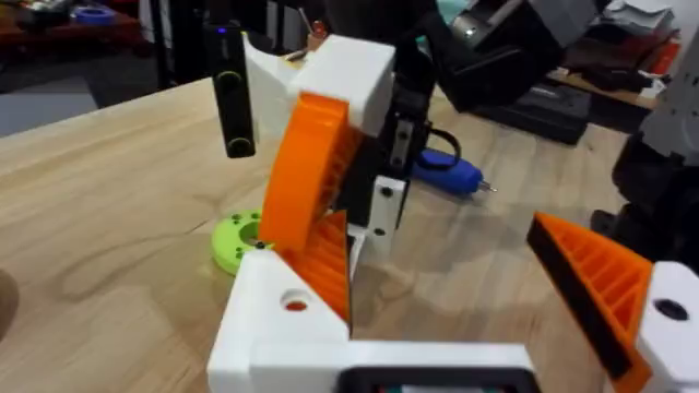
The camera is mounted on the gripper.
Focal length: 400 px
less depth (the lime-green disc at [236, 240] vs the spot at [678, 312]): the spot at [678, 312]
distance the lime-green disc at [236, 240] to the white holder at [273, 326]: 31.1 cm
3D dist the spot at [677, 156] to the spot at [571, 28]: 18.5 cm
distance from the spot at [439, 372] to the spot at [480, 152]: 63.0 cm
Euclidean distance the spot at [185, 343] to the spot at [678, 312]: 30.4 cm
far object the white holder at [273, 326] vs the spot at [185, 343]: the spot at [185, 343]
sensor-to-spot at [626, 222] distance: 41.9 cm
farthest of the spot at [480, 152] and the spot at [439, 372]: the spot at [480, 152]
